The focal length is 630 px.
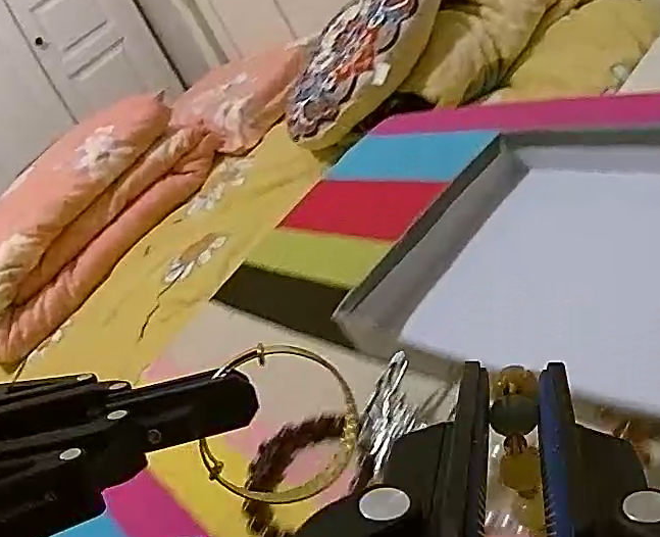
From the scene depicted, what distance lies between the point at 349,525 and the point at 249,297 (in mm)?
415

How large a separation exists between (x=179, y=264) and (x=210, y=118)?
1.785ft

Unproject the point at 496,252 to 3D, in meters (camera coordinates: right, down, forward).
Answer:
(0.095, -0.009, 0.350)

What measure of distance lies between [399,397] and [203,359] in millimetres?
197

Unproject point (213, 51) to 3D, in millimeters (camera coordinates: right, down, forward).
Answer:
(-411, -693, 1972)

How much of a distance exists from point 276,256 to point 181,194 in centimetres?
90.6

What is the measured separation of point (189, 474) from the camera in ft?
1.187

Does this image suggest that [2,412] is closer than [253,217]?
Yes

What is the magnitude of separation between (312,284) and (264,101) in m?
1.060

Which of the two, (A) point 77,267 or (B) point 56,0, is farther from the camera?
(B) point 56,0

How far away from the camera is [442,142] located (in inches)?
19.82

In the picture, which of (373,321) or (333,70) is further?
(333,70)

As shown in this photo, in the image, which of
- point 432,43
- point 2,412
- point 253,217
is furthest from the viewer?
point 253,217

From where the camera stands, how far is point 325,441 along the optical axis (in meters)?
0.317

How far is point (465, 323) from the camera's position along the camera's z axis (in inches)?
12.62

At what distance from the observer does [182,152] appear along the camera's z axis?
1390 millimetres

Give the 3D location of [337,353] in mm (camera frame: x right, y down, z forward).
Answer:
(3, 49, 367)

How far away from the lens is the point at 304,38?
1.511 meters

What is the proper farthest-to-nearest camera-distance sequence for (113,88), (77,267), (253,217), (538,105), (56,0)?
(113,88), (56,0), (77,267), (253,217), (538,105)

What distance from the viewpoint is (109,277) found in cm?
125.6

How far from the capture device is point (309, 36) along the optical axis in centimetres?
150.2

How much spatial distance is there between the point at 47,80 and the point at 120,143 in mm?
1056

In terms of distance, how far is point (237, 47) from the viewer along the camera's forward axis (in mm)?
1896
